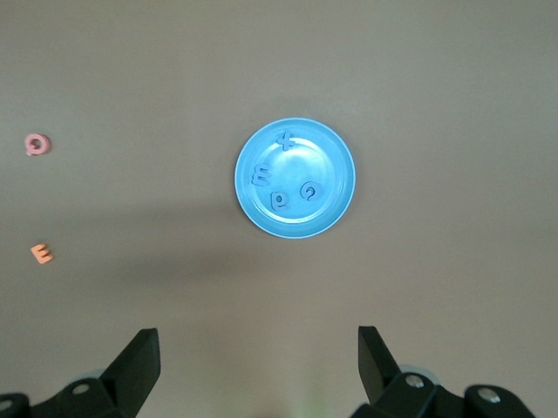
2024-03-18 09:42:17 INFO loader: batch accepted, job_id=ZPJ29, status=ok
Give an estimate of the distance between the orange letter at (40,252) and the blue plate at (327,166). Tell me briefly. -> Around 20.0 inches.
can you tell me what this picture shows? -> it's a view over a plain greyish surface with a blue plate holding a few blue letter-shaped pieces, a pink and an orange letter off to the left, and two black gripper fingers at the bottom.
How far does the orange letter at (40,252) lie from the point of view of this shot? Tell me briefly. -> Estimated at 22.4 inches.
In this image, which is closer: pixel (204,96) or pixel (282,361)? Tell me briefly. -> Pixel (204,96), it seems.
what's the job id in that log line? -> the job id is ZPJ29.
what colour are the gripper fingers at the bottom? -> the gripper fingers are black.
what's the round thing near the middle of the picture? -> it's a plate with some letter-shaped pieces on it.
